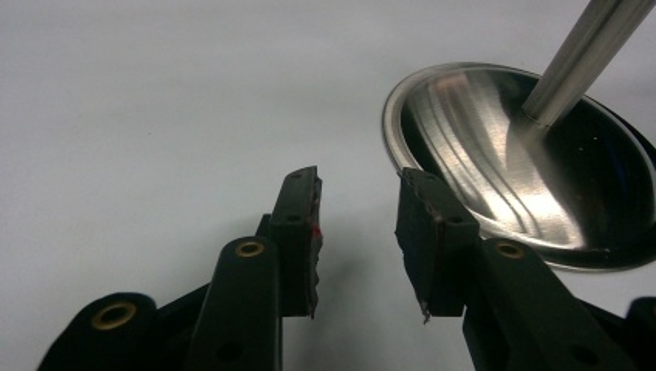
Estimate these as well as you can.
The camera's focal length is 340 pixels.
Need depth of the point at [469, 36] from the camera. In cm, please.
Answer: 25.5 cm
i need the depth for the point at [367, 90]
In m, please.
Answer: 0.199 m
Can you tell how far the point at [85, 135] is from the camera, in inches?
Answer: 6.2 in
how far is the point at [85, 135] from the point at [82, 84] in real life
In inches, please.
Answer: 1.7 in
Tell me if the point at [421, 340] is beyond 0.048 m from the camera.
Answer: yep
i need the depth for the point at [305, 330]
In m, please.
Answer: 0.110 m
